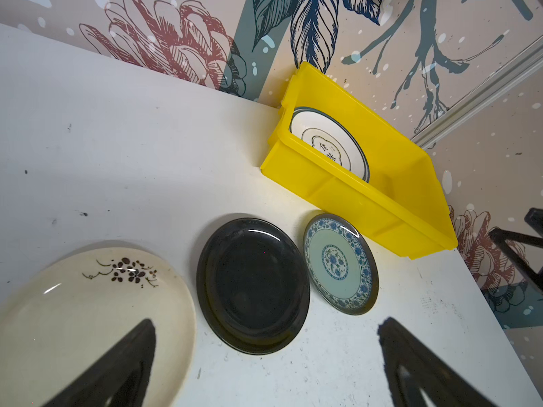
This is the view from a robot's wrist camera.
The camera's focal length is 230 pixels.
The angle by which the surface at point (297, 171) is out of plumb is 7 degrees.
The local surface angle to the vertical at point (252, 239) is 65 degrees.
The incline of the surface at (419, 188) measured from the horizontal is 83 degrees.
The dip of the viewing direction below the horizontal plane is 47 degrees.
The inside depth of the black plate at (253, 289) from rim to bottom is 1.5 cm.
